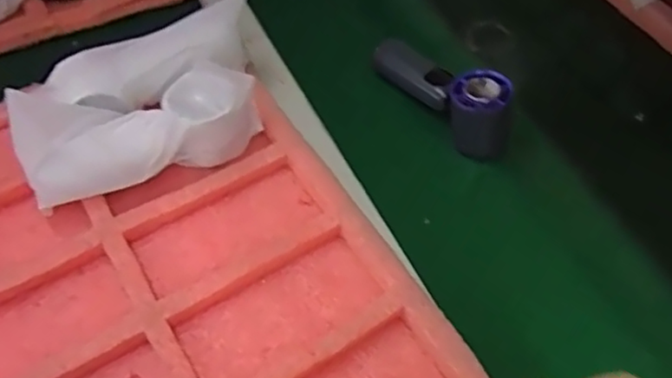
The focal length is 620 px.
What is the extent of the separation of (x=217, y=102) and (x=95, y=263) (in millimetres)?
151

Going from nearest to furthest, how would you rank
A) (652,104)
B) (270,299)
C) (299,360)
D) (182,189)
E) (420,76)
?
1. (299,360)
2. (270,299)
3. (182,189)
4. (420,76)
5. (652,104)

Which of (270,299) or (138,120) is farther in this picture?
(138,120)

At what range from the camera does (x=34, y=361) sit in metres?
0.424

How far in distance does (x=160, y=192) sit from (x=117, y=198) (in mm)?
32

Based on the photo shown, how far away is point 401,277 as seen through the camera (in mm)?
442

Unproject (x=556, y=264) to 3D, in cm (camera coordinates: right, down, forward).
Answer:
(25.4, 8.7, 69.0)

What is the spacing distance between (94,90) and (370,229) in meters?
0.252

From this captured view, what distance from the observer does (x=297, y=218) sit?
1.650 feet

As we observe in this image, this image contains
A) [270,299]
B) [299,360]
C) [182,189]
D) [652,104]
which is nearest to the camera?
[299,360]

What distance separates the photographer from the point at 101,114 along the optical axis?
503 mm

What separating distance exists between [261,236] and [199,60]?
0.530ft

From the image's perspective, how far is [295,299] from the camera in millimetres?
450

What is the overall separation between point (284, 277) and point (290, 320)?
3.6 cm

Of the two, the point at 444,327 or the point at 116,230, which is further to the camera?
the point at 116,230

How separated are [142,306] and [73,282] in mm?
59

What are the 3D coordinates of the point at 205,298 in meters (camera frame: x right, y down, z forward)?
(-0.091, 0.078, 0.443)

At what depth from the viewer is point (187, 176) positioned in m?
0.512

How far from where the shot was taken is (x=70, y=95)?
509 mm

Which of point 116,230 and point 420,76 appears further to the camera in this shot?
point 420,76

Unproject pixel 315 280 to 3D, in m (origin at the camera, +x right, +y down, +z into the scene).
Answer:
(-0.015, 0.068, 0.460)

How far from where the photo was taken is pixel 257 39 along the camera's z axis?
2.048ft

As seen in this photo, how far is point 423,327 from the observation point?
42.3 cm
